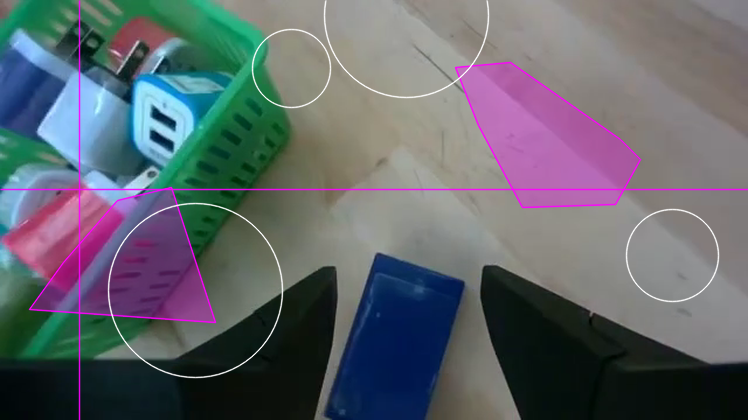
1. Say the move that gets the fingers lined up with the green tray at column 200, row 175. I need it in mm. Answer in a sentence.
The in-plane displacement between the gripper axis and the green tray at column 200, row 175 amounts to 74 millimeters to the left and 22 millimeters up.
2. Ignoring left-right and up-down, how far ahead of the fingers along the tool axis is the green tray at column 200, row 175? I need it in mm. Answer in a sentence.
Moving straight along its axis, the tool tip reaches the level of the green tray at column 200, row 175 after 35 millimeters.
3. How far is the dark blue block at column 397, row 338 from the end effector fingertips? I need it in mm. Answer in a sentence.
From the end effector fingertips to the dark blue block at column 397, row 338 it is 33 millimeters.
